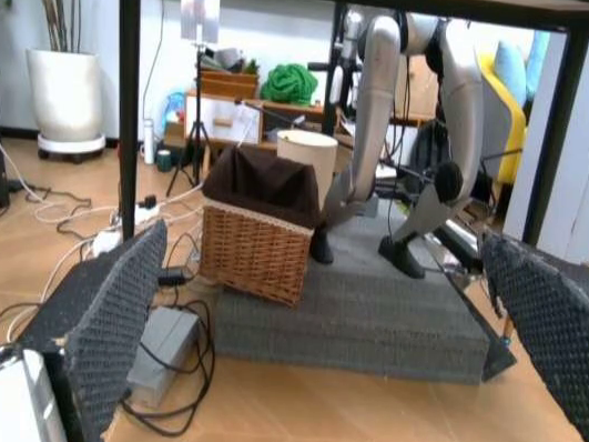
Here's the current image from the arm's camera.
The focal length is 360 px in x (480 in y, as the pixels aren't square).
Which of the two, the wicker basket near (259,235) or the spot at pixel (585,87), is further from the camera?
The spot at pixel (585,87).
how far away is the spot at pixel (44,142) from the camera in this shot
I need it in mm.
About 2094 millimeters.
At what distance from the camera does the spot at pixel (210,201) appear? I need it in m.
About 0.927 meters.
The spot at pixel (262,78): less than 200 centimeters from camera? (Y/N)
N.
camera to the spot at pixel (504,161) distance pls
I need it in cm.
About 202.4 centimeters.
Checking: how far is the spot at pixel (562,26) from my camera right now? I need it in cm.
About 93.3 centimeters.
